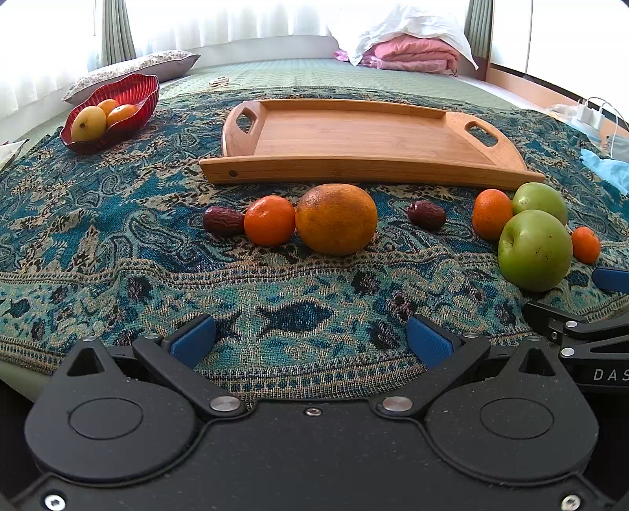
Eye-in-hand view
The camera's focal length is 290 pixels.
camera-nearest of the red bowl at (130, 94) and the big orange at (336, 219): the big orange
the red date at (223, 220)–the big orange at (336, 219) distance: 0.079 metres
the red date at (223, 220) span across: 0.020 metres
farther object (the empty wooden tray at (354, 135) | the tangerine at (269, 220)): the empty wooden tray
